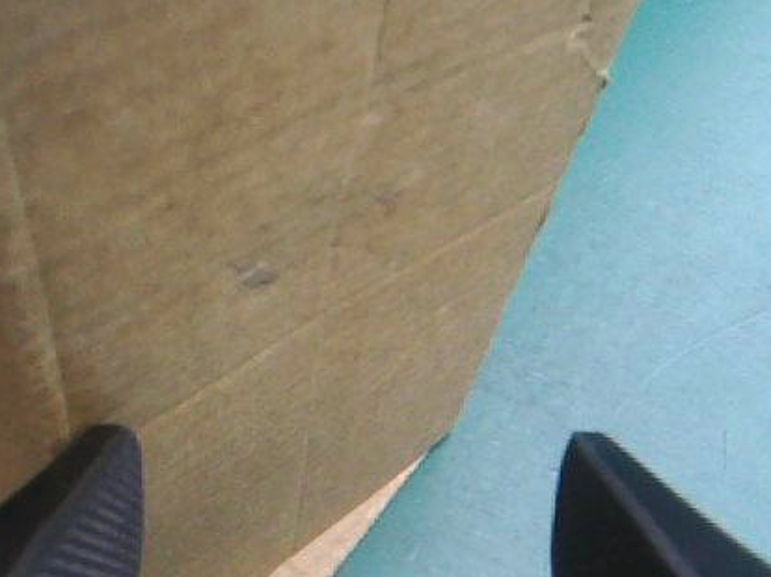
Query: In this wrist-cam shot, should you move up or down to point straight at the brown cut-board box @ (175,144)? Format: JSON
Result: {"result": "up"}
Query: Which way should the end effector shift to line up with the brown cut-board box @ (175,144), left or right? Format: JSON
Result: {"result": "left"}
Query: Let me know the depth of the brown cut-board box @ (175,144). (Unit: m) Format: JSON
Result: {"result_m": 0.094}
